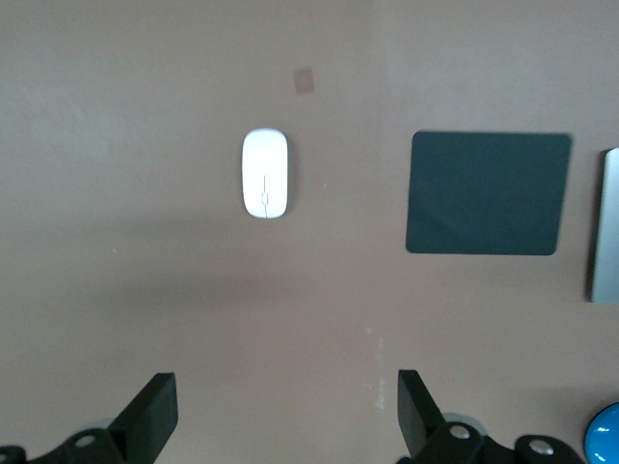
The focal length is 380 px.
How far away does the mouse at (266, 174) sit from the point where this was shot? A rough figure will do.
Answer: 481 millimetres from the camera.
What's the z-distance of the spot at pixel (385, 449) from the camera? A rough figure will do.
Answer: Its depth is about 585 millimetres.
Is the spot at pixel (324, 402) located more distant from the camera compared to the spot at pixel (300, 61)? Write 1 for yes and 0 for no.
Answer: 1
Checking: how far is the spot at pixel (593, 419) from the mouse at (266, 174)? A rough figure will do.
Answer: Estimated: 612 millimetres.
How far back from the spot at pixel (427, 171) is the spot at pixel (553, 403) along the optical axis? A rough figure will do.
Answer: Depth difference is 77 millimetres.
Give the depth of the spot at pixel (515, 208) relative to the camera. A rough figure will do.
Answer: I'd say 497 millimetres.
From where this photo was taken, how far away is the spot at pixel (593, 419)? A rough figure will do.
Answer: Depth: 569 millimetres.
